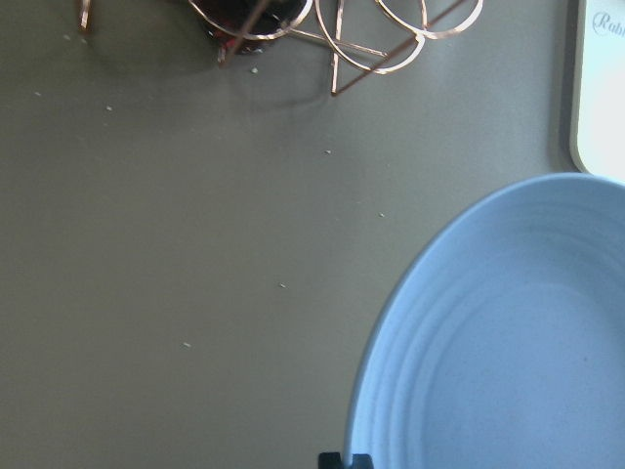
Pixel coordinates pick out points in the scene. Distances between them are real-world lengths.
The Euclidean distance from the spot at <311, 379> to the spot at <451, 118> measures 24 centimeters.
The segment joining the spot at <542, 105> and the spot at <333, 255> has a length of 26 centimeters.
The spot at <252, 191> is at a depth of 32 centimeters.
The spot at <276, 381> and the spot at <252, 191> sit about 13 centimeters from each other.
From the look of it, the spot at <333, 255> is 34 centimeters from the camera.
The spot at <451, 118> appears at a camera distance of 39 centimeters.
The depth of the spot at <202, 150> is 31 centimeters.
